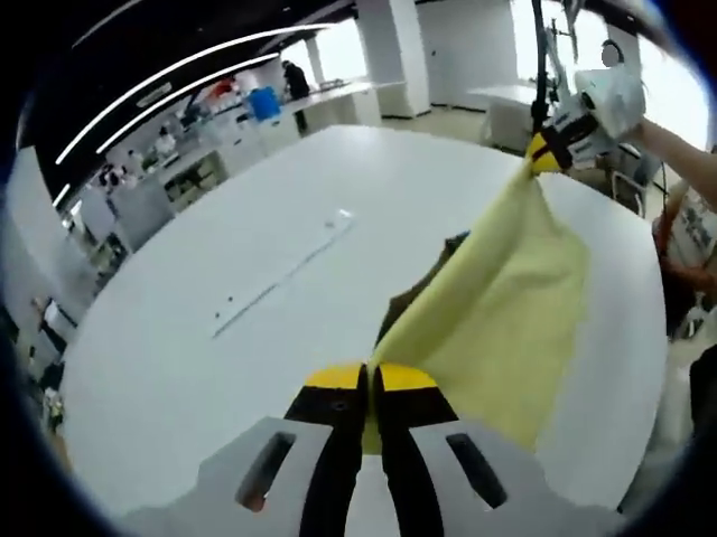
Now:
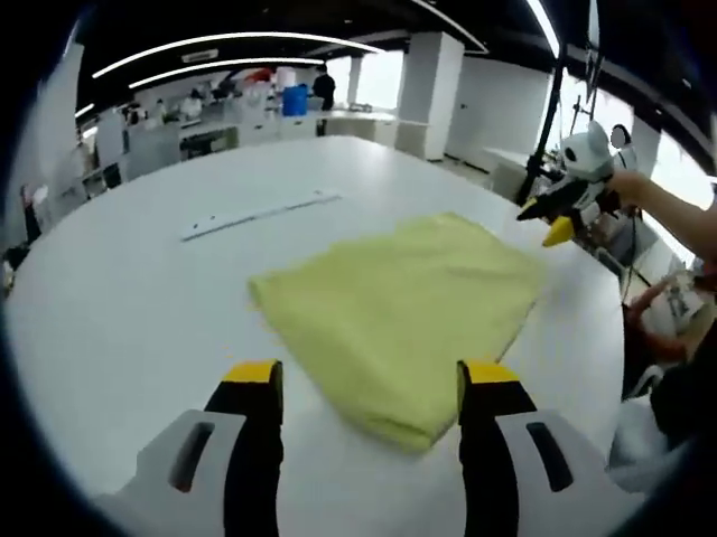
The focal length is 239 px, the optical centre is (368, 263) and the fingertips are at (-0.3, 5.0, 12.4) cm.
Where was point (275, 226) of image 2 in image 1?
[302, 289]
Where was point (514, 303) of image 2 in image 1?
[574, 305]
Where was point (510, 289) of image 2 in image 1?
[567, 289]
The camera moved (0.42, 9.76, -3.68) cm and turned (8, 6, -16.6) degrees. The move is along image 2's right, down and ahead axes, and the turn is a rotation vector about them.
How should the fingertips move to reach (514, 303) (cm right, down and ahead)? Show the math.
Match in image 1: (574, 305)
Lens distortion: too large to triangulate
Depth by eye ≈ 25.1 cm
Right of the camera ≈ 18.0 cm
Down from the camera ≈ 5.0 cm
From the fingertips = (right, down, depth) - fingertips = (18.0, 5.0, 25.1) - (-0.3, 5.0, 12.4) = (18.3, 0.0, 12.7) cm
Would closing now pinch that exact spot? no
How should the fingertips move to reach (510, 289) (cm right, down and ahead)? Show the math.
Match in image 1: (567, 289)
Lens distortion: too large to triangulate
Depth by eye ≈ 27.1 cm
Right of the camera ≈ 18.6 cm
Down from the camera ≈ 3.4 cm
From the fingertips = (right, down, depth) - fingertips = (18.6, 3.4, 27.1) - (-0.3, 5.0, 12.4) = (18.9, -1.6, 14.7) cm
Would closing now pinch that exact spot? no
